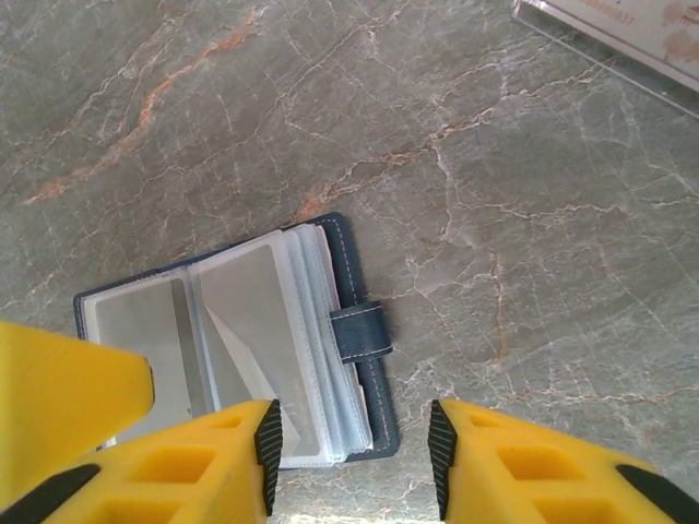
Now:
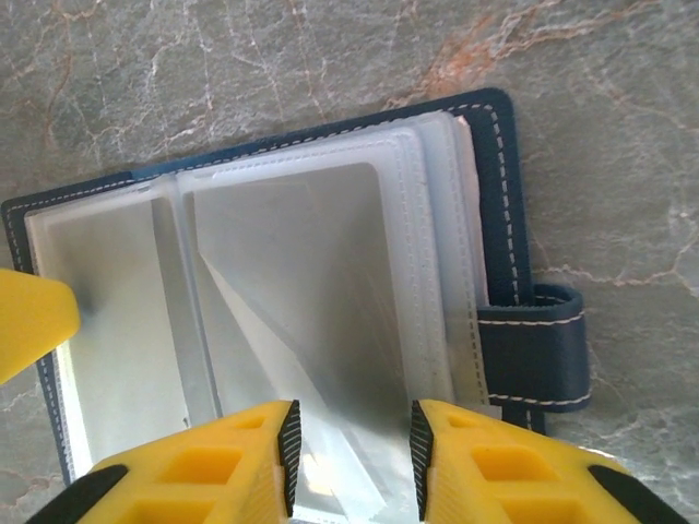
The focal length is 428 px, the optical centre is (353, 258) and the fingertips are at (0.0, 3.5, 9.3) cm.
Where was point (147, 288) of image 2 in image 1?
[166, 333]
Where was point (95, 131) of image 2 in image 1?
[131, 260]
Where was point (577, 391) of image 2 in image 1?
[382, 344]
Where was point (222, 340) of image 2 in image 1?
[214, 352]
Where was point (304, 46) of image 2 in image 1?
[240, 206]
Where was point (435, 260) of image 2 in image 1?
[309, 291]
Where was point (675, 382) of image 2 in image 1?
[429, 343]
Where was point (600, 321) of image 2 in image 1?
[390, 318]
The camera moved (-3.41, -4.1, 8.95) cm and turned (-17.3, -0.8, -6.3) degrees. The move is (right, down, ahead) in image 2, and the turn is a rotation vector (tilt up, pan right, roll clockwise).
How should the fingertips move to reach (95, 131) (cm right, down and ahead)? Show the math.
In image 1: (131, 260)
Lens distortion: small
Without the rotation = (131, 260) rotated by (17.3, 0.8, 6.3) degrees = (135, 102)
Shift in x = 135 - 95 = 40 px
Pixels from centre = 135 - 353 = -218 px
Depth = (focal length * move right - pixels from centre * move ahead) / shift = (428 * (-3.41) - (-218) * 8.95) / 40 = (-1459.48 - (-1951.1)) / 40 = 491.62 / 40 = 12.3 cm
Right of the camera ≈ -7.6 cm
Down from the camera ≈ -3.7 cm
From the fingertips = (right, down, depth) - fingertips = (-7.6, -3.7, 12.3) - (0.0, 3.5, 9.3) = (-7.6, -7.2, 3.0) cm
Between the fingers? no
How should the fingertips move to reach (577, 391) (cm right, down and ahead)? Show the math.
In image 1: (382, 344)
Lens distortion: small
Without the rotation = (382, 344) rotated by (17.3, 0.8, 6.3) degrees = (385, 217)
Shift in x = 385 - 577 = -192 px
Pixels from centre = 385 - 353 = 32 px
Depth = (focal length * move right - pixels from centre * move ahead) / shift = (428 * (-3.41) - 32 * 8.95) / (-192) = (-1459.48 - 286.4) / (-192) = -1745.88 / (-192) = 9.1 cm
Right of the camera = (x - centre x) * depth / focal length = (577 - 353) * 9.1 / 428 = 4.8 cm
Down from the camera = (y - centre y) * depth / focal length = (391 - 258) * 9.1 / 428 = 2.8 cm
From the fingertips = (right, down, depth) - fingertips = (4.8, 2.8, 9.1) - (0.0, 3.5, 9.3) = (4.8, -0.7, -0.2) cm
Between the fingers? maybe
